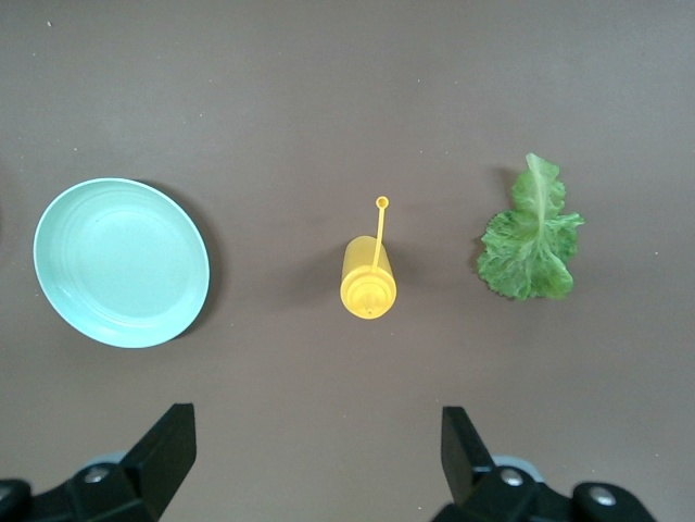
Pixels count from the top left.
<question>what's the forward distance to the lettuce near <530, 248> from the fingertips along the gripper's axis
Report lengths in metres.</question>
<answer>Roughly 0.308m.</answer>
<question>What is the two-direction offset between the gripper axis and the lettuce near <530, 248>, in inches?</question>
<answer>Right: 8.5in / up: 1.6in.</answer>
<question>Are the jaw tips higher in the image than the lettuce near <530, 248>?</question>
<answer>No.</answer>
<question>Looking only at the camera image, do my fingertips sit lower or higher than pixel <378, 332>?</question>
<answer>Lower.</answer>
